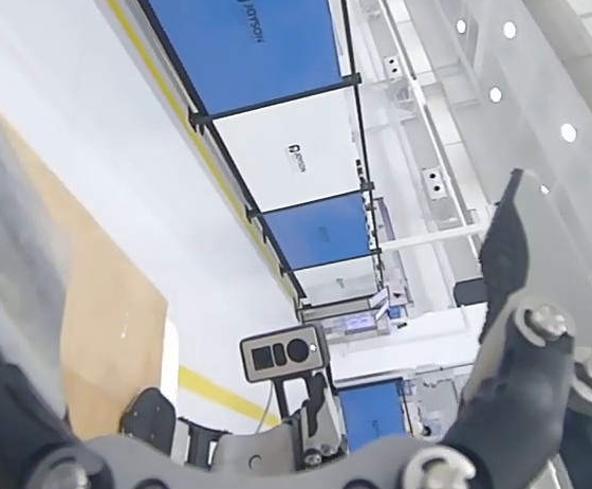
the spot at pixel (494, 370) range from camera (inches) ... 3
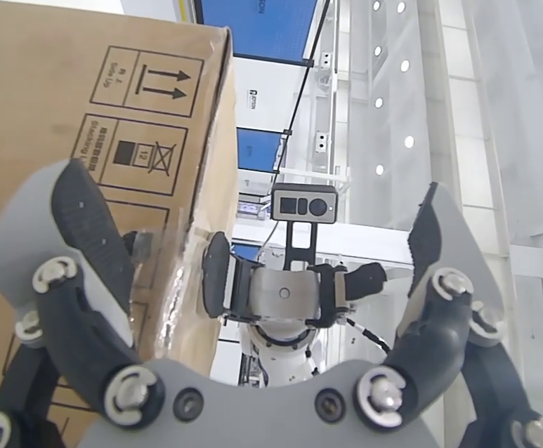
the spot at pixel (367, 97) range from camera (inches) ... 263
